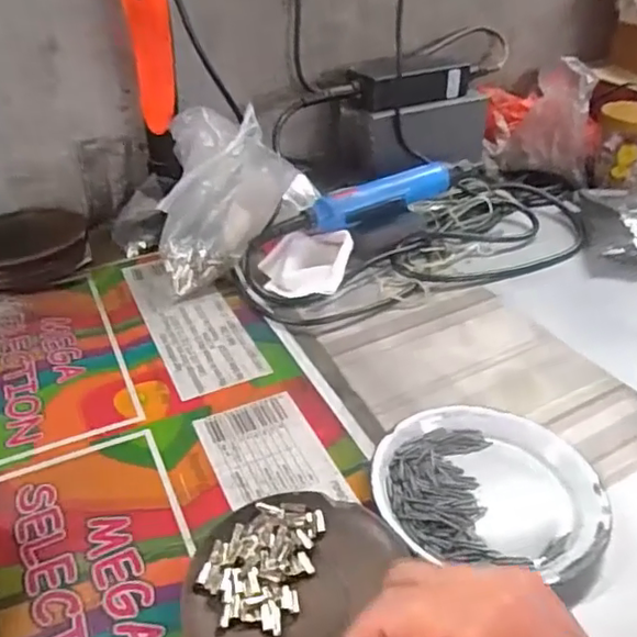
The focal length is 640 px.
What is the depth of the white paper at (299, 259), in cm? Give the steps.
Endpoints: (258, 264), (347, 264)
Actual span: about 8.2 cm
Span in the image = 347 - 258 = 89 px
Depth = focal length * actual span / span in the image = 640 * 8.2 / 89 = 59.0 cm
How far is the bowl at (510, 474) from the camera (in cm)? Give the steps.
Endpoints: (370, 468), (612, 514)
Actual span: about 14.7 cm
Span in the image = sqrt((612 - 370)^2 + (514 - 468)^2) = 246 px
Depth = focal length * actual span / span in the image = 640 * 14.7 / 246 = 38.2 cm
